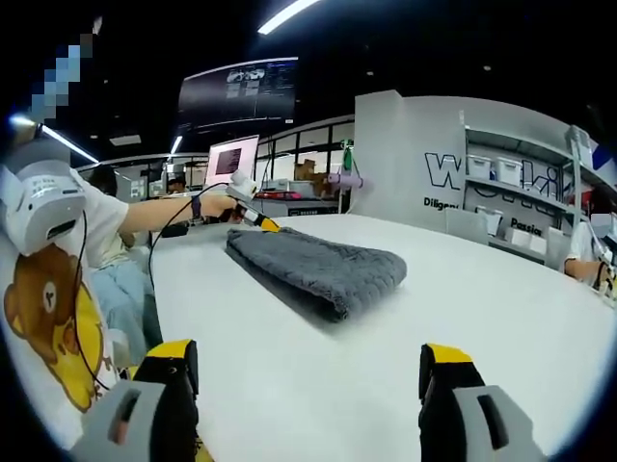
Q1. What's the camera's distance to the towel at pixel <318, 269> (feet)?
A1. 0.9 ft.

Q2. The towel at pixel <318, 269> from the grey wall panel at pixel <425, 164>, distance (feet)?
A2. 8.6 ft.

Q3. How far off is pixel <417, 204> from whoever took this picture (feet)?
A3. 7.6 ft.

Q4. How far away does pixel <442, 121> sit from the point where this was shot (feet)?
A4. 6.0 ft.

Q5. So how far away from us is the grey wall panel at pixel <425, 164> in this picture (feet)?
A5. 7.0 ft.

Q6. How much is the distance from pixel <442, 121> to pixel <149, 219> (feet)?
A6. 9.9 ft.

